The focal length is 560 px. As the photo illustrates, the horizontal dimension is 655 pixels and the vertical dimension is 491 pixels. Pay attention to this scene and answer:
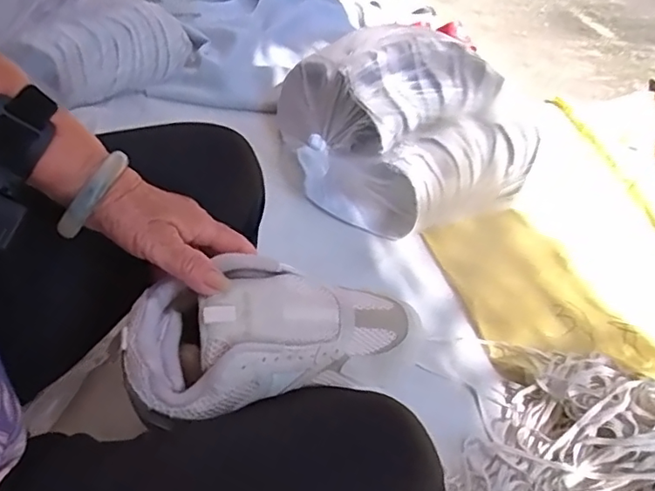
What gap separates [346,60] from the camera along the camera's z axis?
1.04 metres

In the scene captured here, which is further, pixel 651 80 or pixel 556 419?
pixel 651 80

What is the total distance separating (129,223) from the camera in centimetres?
35.1

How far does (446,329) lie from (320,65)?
0.54 metres

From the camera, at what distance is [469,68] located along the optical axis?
3.461 ft

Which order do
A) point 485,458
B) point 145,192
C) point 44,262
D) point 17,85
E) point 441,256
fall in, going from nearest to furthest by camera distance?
1. point 17,85
2. point 145,192
3. point 44,262
4. point 485,458
5. point 441,256

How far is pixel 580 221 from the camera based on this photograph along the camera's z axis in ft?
4.02

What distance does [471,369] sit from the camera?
85.1cm

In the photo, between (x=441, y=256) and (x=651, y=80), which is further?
(x=651, y=80)

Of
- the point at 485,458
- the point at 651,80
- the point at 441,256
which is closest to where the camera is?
the point at 485,458

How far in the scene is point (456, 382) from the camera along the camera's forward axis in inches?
32.83

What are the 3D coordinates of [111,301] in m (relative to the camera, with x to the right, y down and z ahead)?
(-0.197, 0.051, 0.504)

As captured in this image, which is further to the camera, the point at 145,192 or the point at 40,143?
the point at 145,192

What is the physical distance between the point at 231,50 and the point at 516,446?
102.2 cm

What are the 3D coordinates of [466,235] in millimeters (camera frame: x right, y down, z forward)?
(247, -19, 1016)

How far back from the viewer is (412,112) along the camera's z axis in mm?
960

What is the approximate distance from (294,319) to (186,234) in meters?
0.10

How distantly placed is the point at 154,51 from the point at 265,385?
0.99 metres

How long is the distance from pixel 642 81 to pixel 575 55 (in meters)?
0.20

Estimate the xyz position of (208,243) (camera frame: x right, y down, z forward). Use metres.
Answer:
(-0.083, -0.001, 0.391)

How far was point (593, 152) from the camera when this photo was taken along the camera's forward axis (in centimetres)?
122.6

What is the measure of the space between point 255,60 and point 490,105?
2.000 feet

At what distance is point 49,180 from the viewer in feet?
1.12
